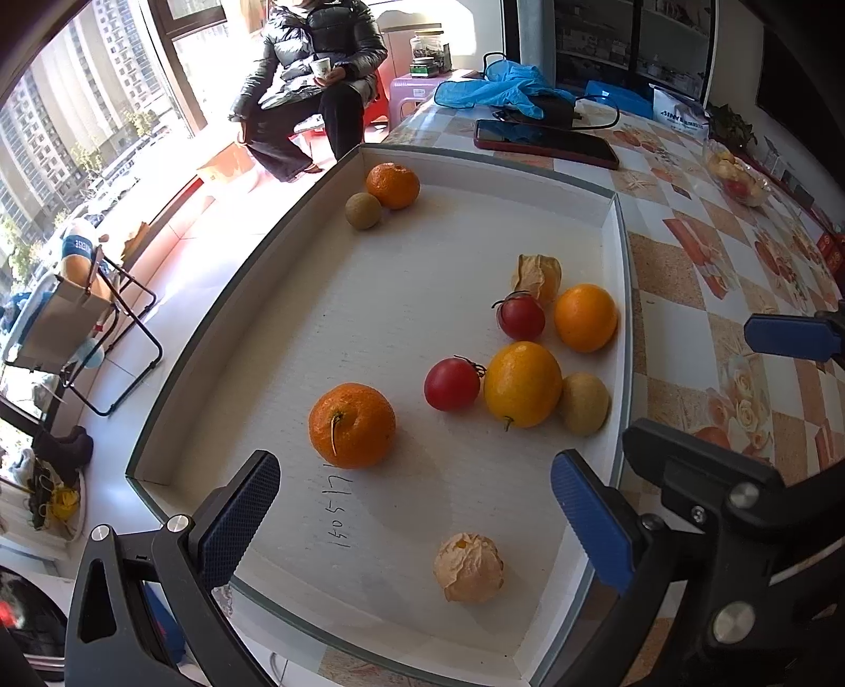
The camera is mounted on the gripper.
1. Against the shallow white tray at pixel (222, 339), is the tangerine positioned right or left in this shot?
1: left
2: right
2
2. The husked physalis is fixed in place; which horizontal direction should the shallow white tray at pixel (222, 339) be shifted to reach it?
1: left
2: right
2
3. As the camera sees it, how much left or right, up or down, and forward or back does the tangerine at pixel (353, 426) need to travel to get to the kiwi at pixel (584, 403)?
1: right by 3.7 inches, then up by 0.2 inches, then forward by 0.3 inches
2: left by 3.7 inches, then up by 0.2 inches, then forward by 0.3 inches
1
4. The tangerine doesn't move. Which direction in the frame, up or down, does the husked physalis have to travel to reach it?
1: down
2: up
1
